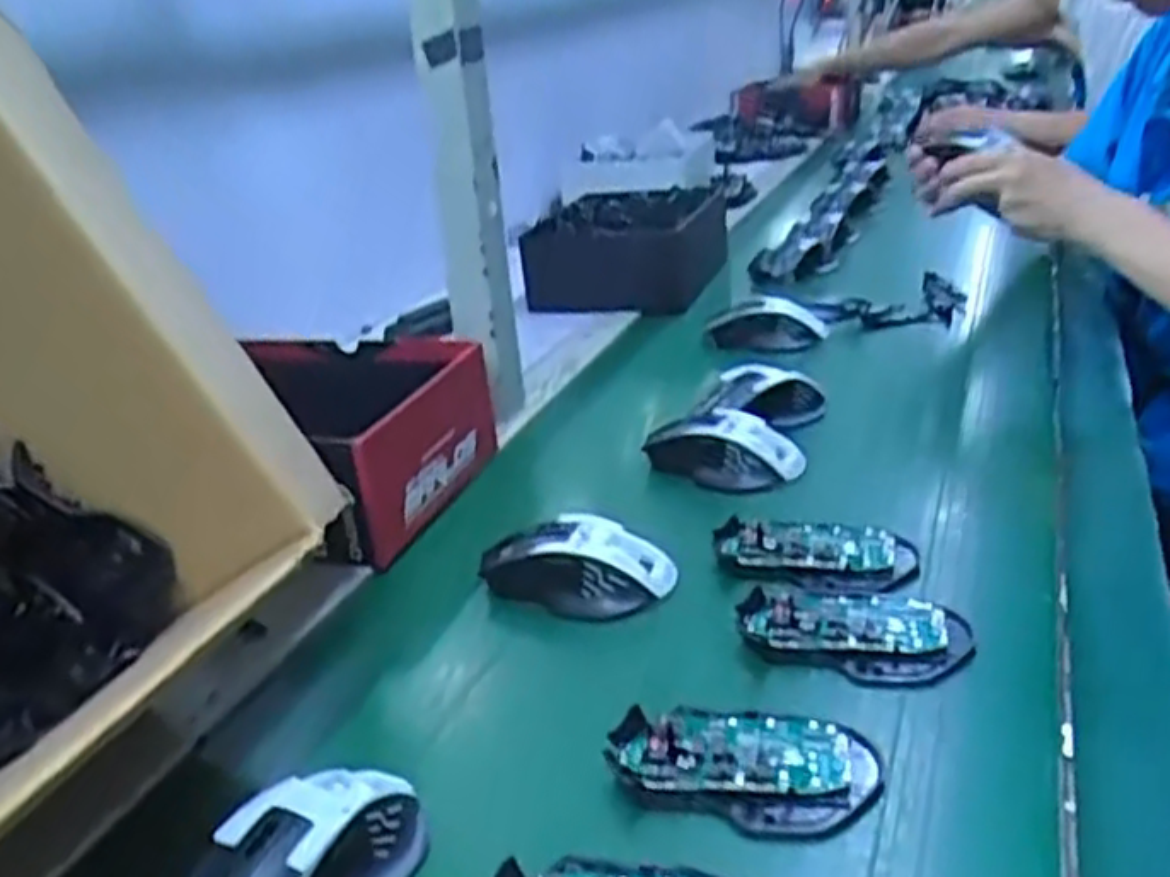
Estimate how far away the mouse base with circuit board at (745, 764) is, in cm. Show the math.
Endpoints: (603, 754), (883, 787)
True span ≈ 12.6 cm
Span in the image = √((883 − 603)² + (787 − 754)²) = 282 px
Focal length ≈ 1050 px
Depth = focal length × true span ÷ span in the image = 1050 × 12.6 ÷ 282 = 46.9 cm
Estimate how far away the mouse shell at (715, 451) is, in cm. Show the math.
Endpoints: (656, 428), (800, 476)
True span ≈ 10.8 cm
Span in the image = √((800 − 656)² + (476 − 428)²) = 152 px
Depth = focal length × true span ÷ span in the image = 1050 × 10.8 ÷ 152 = 74.6 cm
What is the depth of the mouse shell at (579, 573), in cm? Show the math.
Endpoints: (496, 542), (667, 596)
True span ≈ 10.5 cm
Span in the image = √((667 − 496)² + (596 − 542)²) = 179 px
Depth = focal length × true span ÷ span in the image = 1050 × 10.5 ÷ 179 = 61.6 cm
